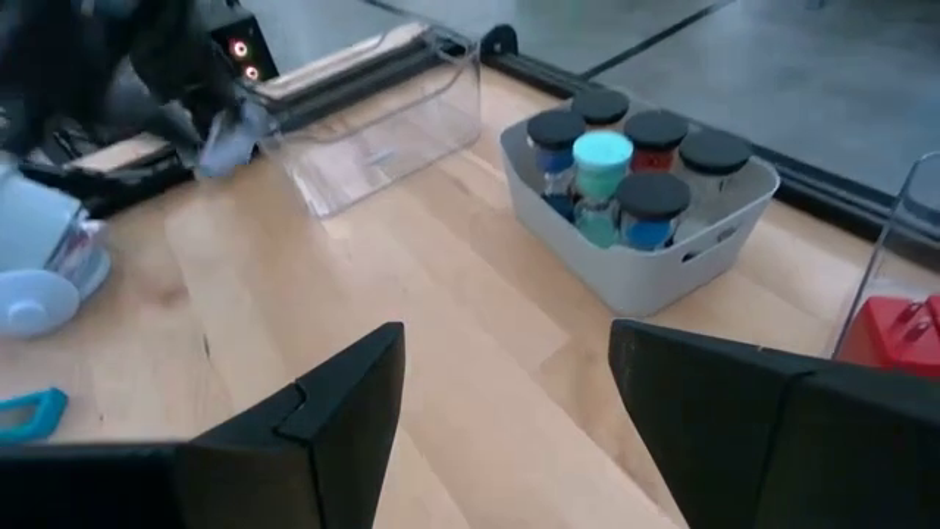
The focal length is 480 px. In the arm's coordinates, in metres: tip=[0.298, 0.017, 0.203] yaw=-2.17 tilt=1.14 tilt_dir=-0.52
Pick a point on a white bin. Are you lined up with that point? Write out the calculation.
White bin: at (624, 282)
Spot straight below the gripper: below the image
Gap right in the image ≈ 0.070 m
Gap up in the image ≈ 0.165 m
Image right, in the arm's axes = (cos(yaw), sin(yaw)) = (cos(-2.17), sin(-2.17)) = (-0.564, -0.826)
Image up, in the arm's axes = (-sin(yaw), cos(yaw)) = (0.826, -0.564)
Move = gap right × image right + gap up × image up = 0.070 × (-0.564, -0.826) + 0.165 × (0.826, -0.564) = (0.097, -0.151) m
Goal = tip + move = (0.298, 0.017) + (0.097, -0.151) = (0.395, -0.134) m
Length of the move = √(0.097² + (-0.151)²) = 0.179 m
Lined up (within 0.02 m)? 0.179 ≥ 0.02, so no
